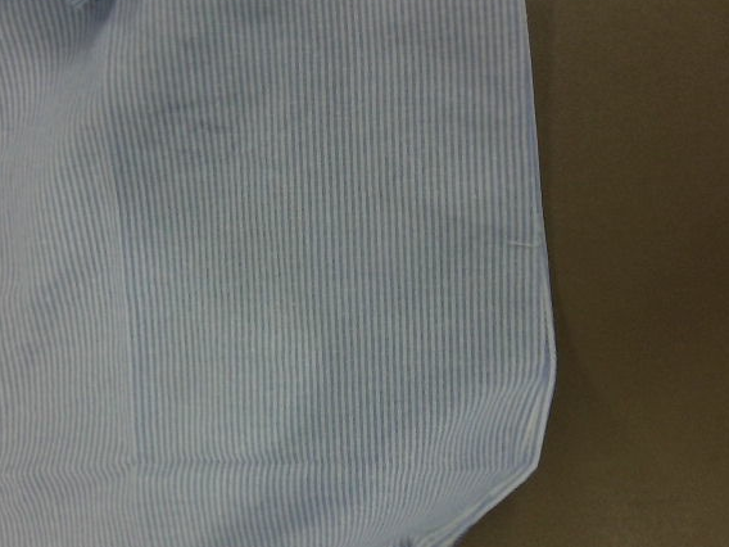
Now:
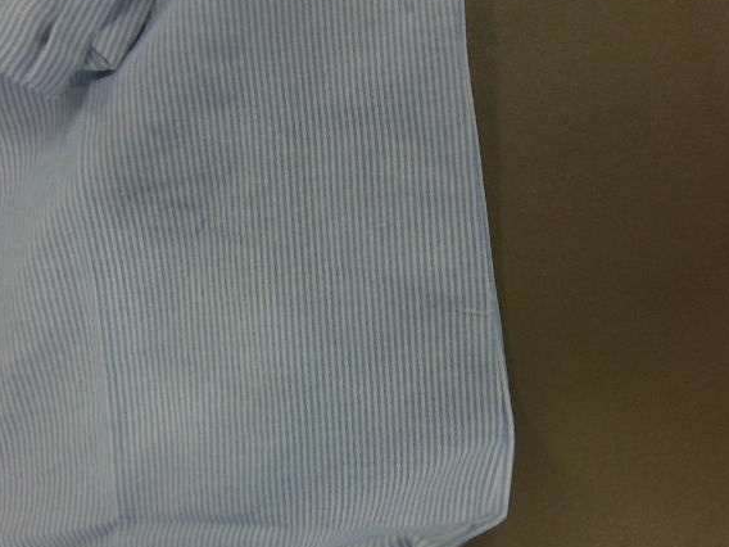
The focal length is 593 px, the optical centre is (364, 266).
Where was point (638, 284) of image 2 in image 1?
[695, 218]
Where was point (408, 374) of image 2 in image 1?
[447, 309]
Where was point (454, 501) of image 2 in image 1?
[493, 442]
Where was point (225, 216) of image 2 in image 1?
[257, 138]
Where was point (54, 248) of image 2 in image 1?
[76, 169]
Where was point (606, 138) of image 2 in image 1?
[667, 61]
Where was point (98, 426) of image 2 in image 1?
[118, 358]
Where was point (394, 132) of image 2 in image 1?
[440, 52]
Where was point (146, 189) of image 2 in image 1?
[175, 107]
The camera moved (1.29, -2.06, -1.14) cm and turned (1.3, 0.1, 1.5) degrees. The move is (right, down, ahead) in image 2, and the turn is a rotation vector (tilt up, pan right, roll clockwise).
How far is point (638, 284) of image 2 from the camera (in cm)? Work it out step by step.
Same point in image 1: (695, 218)
Lens distortion: small
Corrected for the turn = (695, 218) rotated by (-1.3, -0.1, -1.5) degrees = (692, 223)
Parallax in y = 223 - 284 = -61 px
Pixels from centre = 223 - 266 = -43 px
Depth = (focal length · move down - pixels from centre · move ahead) / parallax = (593 · (-2.06) - (-43) · (-1.14)) / (-61) = (-1221.58 - 49.02) / (-61) = -1270.6 / (-61) = 20.8 cm
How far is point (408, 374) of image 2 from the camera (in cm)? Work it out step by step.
Same point in image 1: (447, 309)
Lens distortion: small
Corrected for the turn = (447, 309) rotated by (-1.3, -0.1, -1.5) degrees = (447, 320)
Parallax in y = 320 - 374 = -54 px
Pixels from centre = 320 - 266 = 54 px
Depth = (focal length · move down - pixels from centre · move ahead) / parallax = (593 · (-2.06) - 54 · (-1.14)) / (-54) = (-1221.58 - (-61.56)) / (-54) = -1160.02 / (-54) = 21.5 cm
